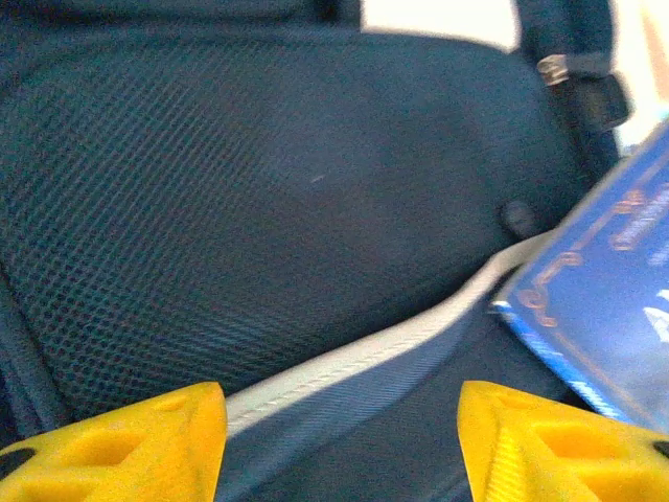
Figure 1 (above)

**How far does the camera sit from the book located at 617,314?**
Approx. 165mm

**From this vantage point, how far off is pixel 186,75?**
Approx. 106mm

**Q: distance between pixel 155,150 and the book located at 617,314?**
Approx. 179mm

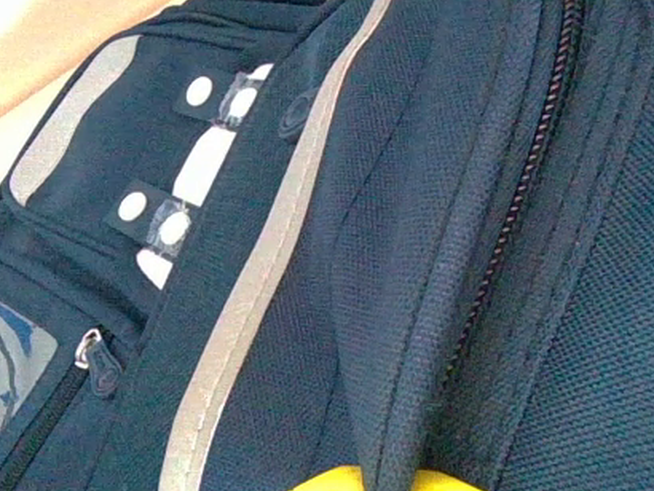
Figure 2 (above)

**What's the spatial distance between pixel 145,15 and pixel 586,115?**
Approx. 430mm

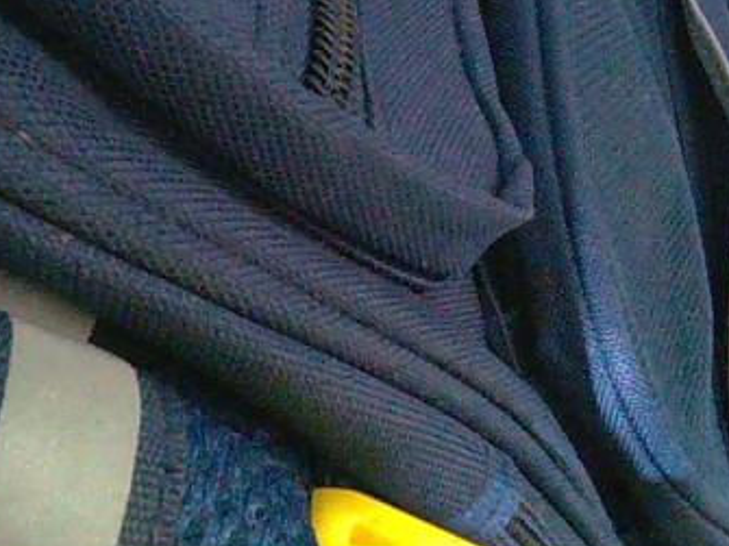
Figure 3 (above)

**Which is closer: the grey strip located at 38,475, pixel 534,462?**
The grey strip located at 38,475

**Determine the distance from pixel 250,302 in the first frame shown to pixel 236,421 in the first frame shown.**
Approx. 30mm

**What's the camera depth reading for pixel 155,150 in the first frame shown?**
Approx. 101mm

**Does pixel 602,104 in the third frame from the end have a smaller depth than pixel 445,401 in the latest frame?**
No

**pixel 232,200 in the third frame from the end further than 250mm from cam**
No

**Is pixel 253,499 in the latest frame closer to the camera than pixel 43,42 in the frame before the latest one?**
Yes

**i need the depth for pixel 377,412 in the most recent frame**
Approx. 84mm

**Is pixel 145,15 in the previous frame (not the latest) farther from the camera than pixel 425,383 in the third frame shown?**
Yes

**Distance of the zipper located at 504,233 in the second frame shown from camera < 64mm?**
No

